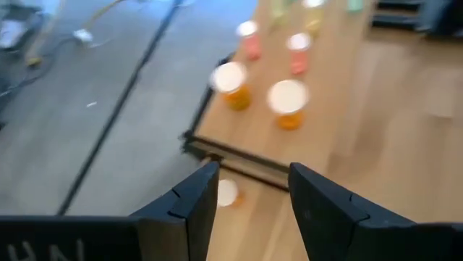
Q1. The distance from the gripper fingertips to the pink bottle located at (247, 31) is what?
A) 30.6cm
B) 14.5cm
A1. A

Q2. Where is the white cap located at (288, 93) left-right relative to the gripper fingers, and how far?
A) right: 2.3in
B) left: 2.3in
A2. A

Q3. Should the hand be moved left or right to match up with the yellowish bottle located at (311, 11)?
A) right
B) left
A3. A

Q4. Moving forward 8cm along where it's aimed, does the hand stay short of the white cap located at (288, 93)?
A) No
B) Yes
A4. B

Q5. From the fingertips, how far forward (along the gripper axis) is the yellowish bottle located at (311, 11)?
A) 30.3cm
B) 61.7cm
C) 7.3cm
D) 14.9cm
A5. A

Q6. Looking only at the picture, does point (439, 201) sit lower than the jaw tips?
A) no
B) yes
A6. B

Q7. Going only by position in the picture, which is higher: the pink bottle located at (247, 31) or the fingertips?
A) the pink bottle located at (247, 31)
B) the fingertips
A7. A

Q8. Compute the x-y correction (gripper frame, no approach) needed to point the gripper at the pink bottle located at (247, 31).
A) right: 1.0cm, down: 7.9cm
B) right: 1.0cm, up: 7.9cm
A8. B

